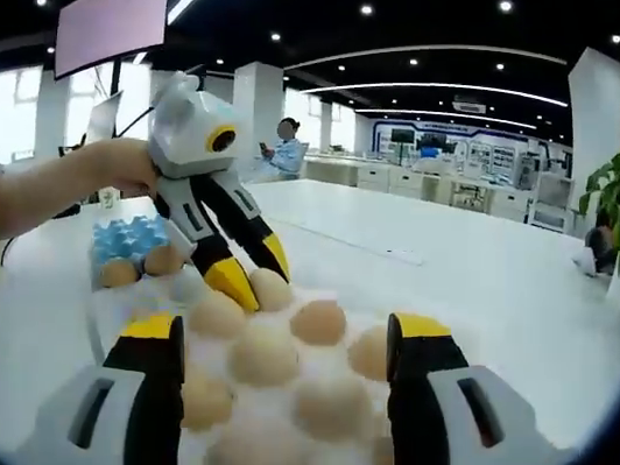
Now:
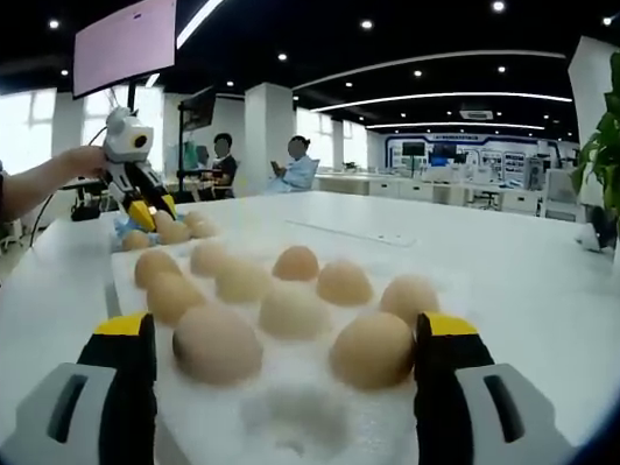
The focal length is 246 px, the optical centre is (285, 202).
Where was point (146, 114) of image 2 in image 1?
[132, 92]
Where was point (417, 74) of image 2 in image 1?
[413, 62]
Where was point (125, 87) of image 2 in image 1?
[110, 65]
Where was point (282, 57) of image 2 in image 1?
[275, 37]
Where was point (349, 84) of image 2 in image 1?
[341, 67]
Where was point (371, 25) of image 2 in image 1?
[370, 10]
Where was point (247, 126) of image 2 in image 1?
[235, 105]
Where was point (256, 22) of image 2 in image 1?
[252, 1]
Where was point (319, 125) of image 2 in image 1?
[308, 106]
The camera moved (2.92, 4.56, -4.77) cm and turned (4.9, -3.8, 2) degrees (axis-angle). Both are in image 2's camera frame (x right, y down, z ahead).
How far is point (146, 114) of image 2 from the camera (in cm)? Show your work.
In image 1: (132, 92)
Lens distortion: too large to triangulate
Depth by eye: about 385.9 cm
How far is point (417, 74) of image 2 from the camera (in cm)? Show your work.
In image 1: (413, 62)
Lens distortion: too large to triangulate
Depth by eye: about 370.8 cm
